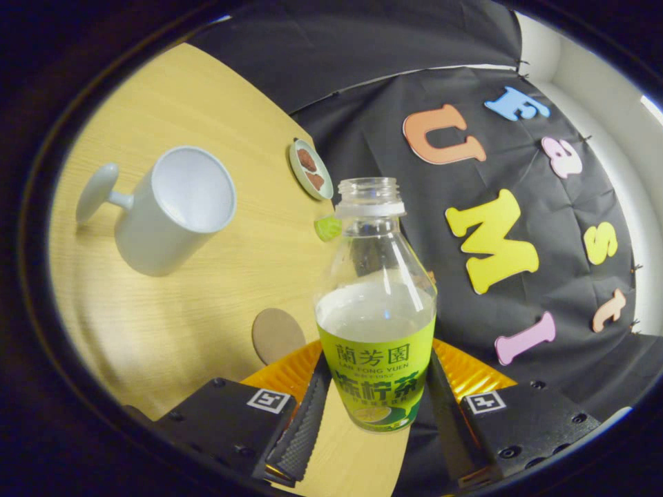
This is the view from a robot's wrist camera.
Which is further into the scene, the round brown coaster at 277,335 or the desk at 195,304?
The round brown coaster.
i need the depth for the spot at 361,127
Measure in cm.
About 74.1 cm.
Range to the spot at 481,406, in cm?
About 4.8 cm.
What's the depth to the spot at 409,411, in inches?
About 4.3 in.
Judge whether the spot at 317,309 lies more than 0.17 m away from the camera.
Nope.
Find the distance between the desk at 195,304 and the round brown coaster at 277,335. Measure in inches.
About 5.6 in.
